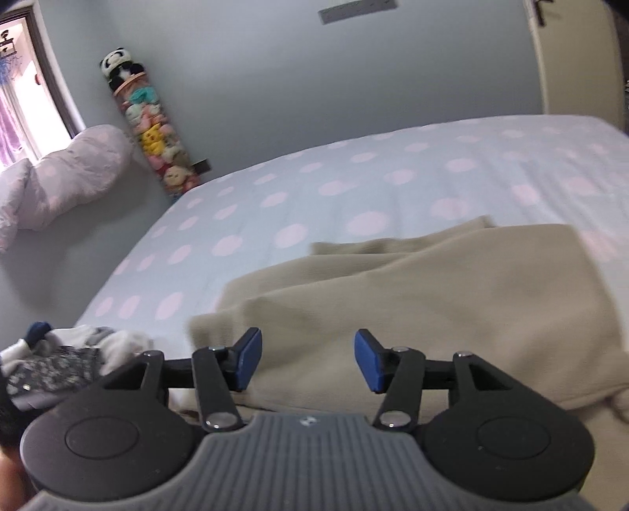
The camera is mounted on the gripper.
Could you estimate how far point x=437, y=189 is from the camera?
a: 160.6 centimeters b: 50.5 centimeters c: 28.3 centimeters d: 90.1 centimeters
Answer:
b: 50.5 centimeters
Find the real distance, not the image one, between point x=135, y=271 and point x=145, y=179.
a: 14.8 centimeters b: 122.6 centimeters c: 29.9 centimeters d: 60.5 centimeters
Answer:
b: 122.6 centimeters
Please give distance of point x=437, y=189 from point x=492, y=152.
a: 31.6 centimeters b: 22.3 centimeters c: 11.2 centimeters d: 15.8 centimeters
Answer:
b: 22.3 centimeters
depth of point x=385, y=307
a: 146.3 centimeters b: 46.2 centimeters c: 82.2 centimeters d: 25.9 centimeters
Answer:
d: 25.9 centimeters
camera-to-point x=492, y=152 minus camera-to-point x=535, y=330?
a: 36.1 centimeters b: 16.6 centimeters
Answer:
a: 36.1 centimeters
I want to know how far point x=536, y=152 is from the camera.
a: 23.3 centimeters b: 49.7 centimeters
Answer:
b: 49.7 centimeters
